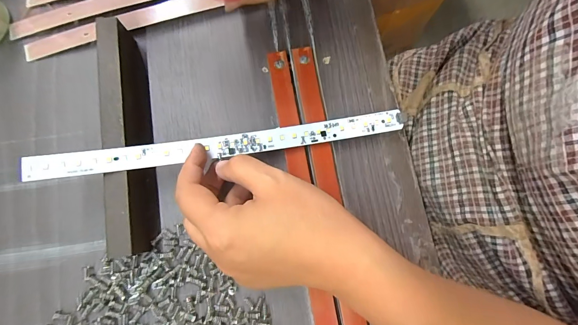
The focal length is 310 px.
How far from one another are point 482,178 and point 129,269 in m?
0.306

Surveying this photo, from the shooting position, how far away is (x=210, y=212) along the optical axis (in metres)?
0.189

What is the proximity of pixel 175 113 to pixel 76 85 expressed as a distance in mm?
96

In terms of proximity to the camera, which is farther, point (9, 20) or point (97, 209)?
point (9, 20)

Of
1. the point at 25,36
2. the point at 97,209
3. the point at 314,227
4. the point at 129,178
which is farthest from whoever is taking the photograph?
the point at 25,36

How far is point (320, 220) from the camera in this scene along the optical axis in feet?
0.603

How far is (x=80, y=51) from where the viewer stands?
0.939 ft

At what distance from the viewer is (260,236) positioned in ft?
0.587

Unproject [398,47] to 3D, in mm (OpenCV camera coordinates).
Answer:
(354, -375, 1014)

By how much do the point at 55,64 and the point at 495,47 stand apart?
429mm

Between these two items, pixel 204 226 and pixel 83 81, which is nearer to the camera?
pixel 204 226

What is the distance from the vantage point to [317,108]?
27.2 centimetres

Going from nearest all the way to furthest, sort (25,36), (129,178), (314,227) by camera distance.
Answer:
(314,227), (129,178), (25,36)

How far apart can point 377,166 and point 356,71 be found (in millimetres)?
89

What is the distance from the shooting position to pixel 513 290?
28.9 centimetres

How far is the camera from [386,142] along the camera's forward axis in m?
0.270

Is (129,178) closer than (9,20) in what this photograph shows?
Yes

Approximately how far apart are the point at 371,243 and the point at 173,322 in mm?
163

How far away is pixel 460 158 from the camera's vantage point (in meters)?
0.292

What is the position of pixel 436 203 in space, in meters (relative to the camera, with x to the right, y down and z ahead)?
(0.146, 0.040, 0.310)

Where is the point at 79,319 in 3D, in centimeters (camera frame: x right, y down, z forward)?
(-16.0, 12.0, 23.8)

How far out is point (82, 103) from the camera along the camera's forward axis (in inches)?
10.96

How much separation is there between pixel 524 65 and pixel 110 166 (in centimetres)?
30.8
